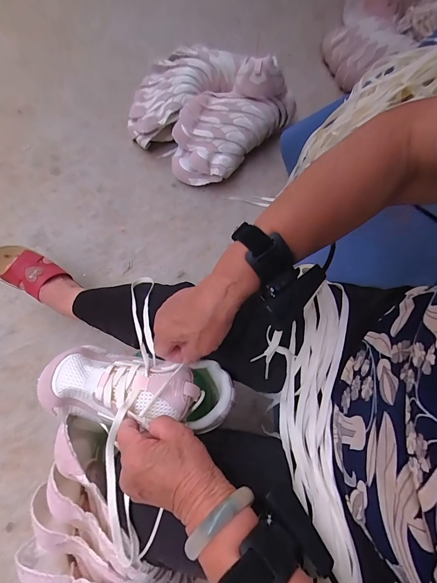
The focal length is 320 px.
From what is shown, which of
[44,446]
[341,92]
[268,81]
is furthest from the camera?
[341,92]

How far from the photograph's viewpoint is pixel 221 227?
0.886 m

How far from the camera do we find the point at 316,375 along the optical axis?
0.358m

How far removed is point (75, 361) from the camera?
369 millimetres

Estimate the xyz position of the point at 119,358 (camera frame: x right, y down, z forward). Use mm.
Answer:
(-131, 89, 418)

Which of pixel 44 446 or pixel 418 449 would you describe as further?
pixel 44 446

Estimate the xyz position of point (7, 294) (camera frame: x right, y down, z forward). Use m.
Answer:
(-0.497, 0.008, 0.742)

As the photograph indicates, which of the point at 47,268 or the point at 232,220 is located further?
the point at 232,220

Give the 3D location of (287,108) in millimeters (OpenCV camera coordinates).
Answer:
(201, -534, 920)

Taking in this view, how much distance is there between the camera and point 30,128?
2.964 ft

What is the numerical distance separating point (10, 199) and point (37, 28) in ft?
1.577

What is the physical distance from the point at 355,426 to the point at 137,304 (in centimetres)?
31.4

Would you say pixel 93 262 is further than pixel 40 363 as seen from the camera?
Yes

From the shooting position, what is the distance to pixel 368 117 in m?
0.573

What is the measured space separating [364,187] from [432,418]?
18.4 centimetres

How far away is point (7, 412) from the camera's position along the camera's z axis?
0.668 meters

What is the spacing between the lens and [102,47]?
1.099 m

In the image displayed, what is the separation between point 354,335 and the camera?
345 millimetres

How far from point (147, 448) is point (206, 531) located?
3.01 inches

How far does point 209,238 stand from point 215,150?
0.752 feet

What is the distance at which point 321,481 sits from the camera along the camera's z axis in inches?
12.43

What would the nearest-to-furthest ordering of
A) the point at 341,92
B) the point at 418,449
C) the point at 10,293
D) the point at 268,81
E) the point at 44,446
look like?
the point at 418,449 → the point at 44,446 → the point at 10,293 → the point at 268,81 → the point at 341,92

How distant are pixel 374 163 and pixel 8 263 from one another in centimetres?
69.3
